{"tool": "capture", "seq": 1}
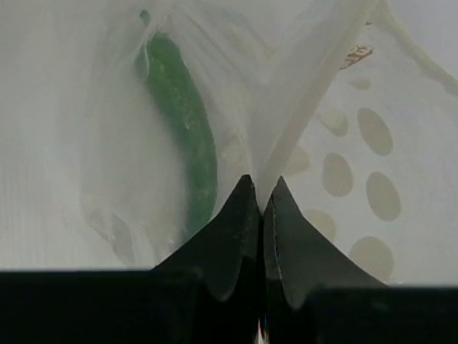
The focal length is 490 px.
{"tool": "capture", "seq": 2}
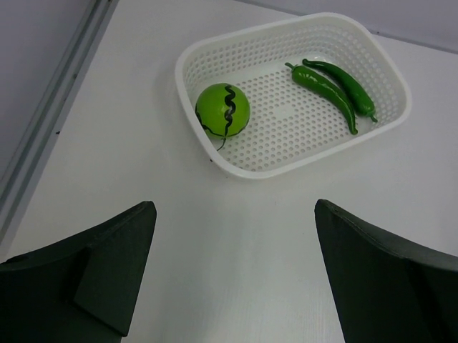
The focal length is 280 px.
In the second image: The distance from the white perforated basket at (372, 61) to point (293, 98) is 14.8 centimeters.
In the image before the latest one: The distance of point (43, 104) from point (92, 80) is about 3.5 centimeters.
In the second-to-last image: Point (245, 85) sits 38.5 centimeters from the camera.
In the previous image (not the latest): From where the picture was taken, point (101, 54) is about 32.9 centimeters away.
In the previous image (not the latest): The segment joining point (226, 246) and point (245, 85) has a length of 30.5 centimeters.
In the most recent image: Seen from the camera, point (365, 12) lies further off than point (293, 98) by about 8.7 centimeters.
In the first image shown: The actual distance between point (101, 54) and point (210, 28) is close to 8.6 centimeters.
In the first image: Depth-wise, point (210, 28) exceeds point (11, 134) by 5.9 centimeters.
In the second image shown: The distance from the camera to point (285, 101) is 50.6 centimeters.
